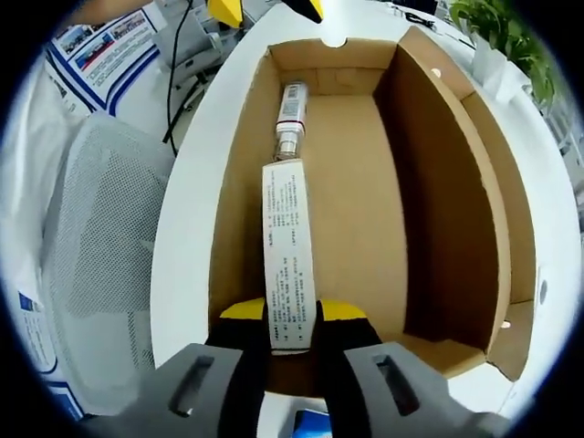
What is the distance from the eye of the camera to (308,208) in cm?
12.4

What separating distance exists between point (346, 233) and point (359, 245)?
16 mm

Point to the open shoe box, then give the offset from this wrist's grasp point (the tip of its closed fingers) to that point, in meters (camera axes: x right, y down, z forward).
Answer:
(360,182), offset (0.054, -0.087, 0.049)

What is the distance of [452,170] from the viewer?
0.101 m

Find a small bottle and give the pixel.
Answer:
(289, 119)

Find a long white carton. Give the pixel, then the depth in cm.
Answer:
(289,255), 10.4 cm

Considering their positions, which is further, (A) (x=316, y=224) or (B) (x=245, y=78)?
(B) (x=245, y=78)

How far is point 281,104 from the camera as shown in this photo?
0.193m

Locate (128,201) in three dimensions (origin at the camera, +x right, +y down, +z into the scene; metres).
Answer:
(-0.221, -0.019, 0.187)

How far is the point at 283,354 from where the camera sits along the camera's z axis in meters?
0.083

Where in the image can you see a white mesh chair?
(95, 247)

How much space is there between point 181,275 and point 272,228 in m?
0.149

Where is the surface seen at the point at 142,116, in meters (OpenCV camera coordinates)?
(-1.272, -0.840, 1.088)

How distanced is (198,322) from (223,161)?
191 mm

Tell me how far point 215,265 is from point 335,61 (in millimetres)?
239

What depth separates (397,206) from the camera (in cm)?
16.3

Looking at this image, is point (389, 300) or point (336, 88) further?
point (336, 88)

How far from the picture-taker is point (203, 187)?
0.214 m

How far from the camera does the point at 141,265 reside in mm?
199

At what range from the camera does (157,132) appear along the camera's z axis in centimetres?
131.7
